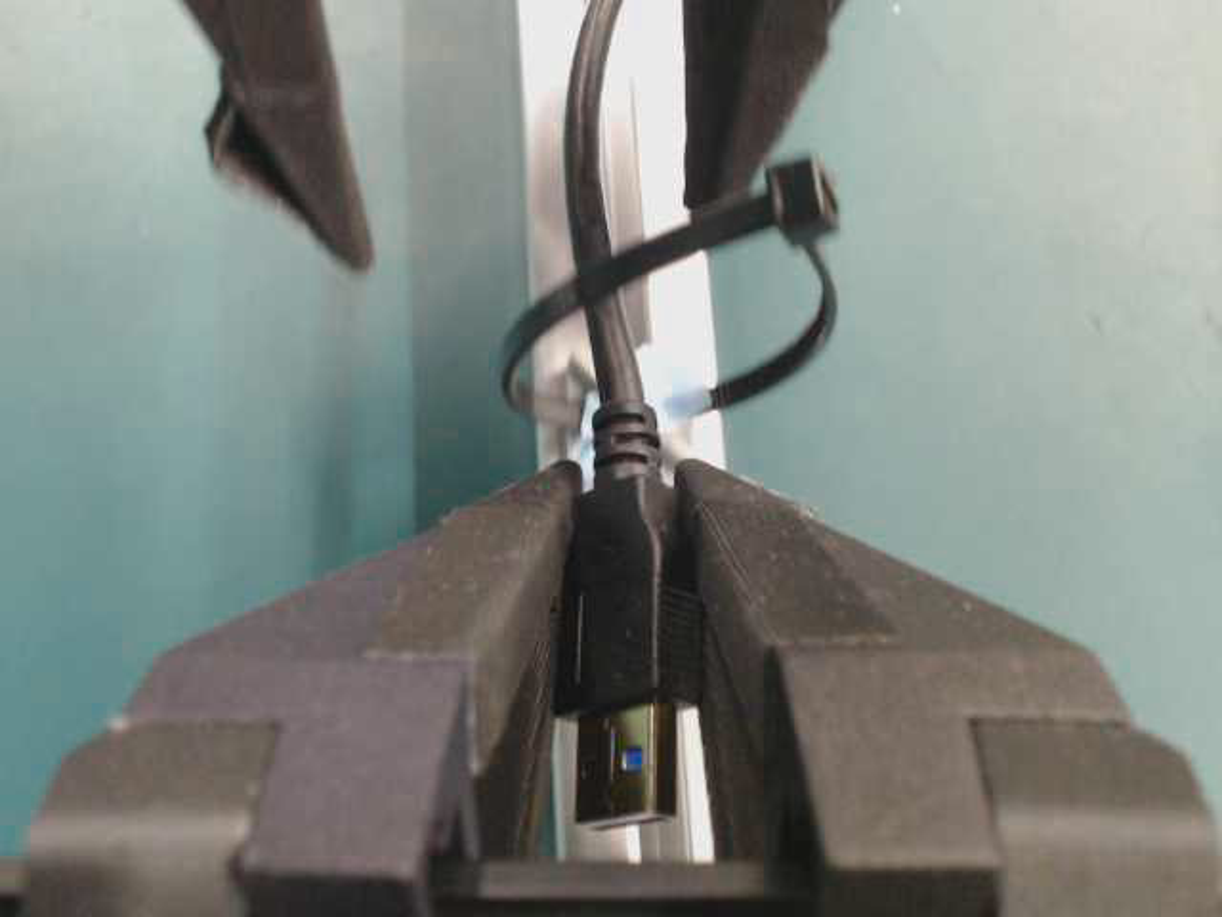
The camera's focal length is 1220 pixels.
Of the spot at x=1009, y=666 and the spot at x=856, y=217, the spot at x=1009, y=666 is higher.
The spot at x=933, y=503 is 0 mm above the table.
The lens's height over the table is 211 mm.
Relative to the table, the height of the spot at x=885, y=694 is 147 mm.
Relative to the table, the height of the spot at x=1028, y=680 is 147 mm.
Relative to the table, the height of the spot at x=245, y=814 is 150 mm.
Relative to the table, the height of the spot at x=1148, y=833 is 155 mm.
